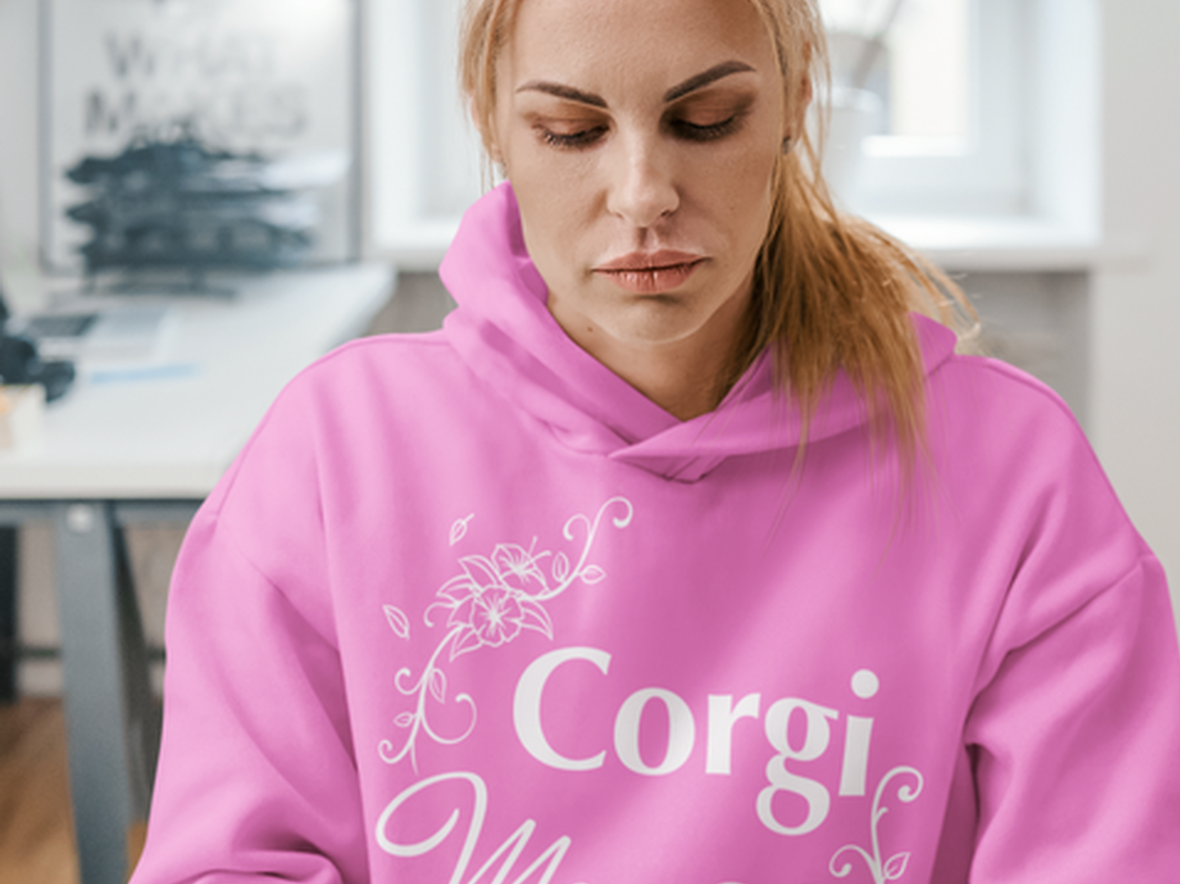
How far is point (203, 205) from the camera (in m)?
2.170
